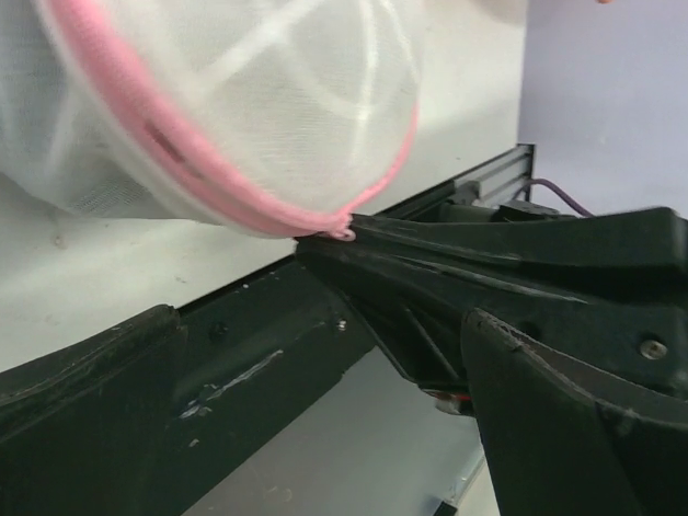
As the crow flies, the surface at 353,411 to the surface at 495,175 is 37.1 cm.
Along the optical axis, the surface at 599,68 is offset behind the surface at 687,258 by 48.9 cm.
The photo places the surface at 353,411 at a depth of 46.1 cm.
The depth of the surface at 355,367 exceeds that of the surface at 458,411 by 25.3 cm.
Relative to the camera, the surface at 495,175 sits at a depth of 64.1 cm.
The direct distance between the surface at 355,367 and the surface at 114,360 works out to 35.8 cm.
